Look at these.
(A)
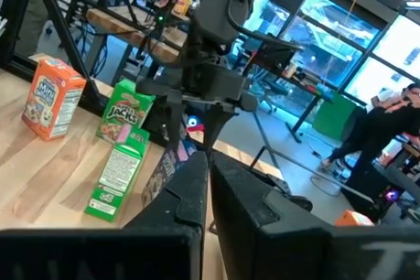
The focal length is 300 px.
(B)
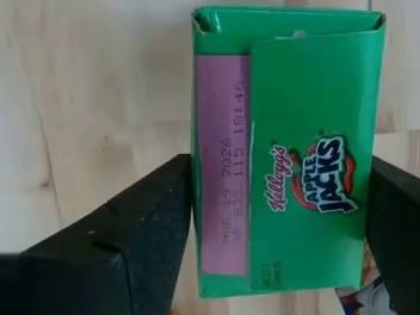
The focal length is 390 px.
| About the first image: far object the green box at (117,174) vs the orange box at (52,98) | the orange box |
